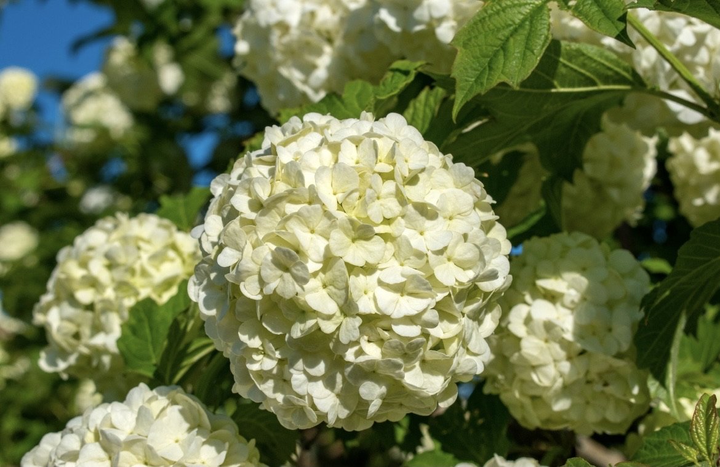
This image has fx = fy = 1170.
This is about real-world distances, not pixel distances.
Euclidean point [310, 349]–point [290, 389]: 1 cm
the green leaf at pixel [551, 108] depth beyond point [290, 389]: 6 cm
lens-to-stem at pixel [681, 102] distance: 33 cm
